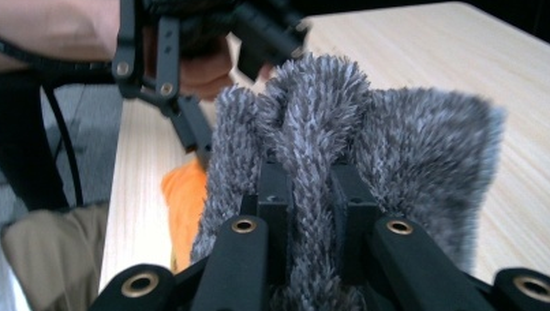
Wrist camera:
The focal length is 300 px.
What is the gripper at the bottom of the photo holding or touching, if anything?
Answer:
A grey fuzzy cloth item
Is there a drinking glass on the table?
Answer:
No, there is no drinking glass on the table.
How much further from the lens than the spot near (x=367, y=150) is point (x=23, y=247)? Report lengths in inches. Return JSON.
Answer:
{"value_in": 7.8}
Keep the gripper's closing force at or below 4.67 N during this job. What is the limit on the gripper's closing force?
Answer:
4.67 N
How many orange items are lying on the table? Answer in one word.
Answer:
One
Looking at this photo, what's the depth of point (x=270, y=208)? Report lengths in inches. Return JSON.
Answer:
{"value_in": 2.7}
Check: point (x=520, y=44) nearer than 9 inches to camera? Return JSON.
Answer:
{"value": false}
